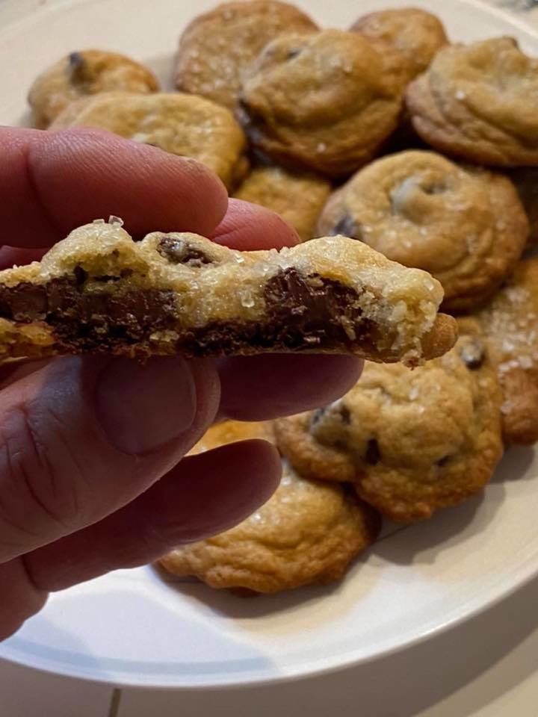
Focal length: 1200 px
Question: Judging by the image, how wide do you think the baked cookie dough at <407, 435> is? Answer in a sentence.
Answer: A grasp on the baked cookie dough at <407, 435> requires a jaw opening of about 0.060 meters.

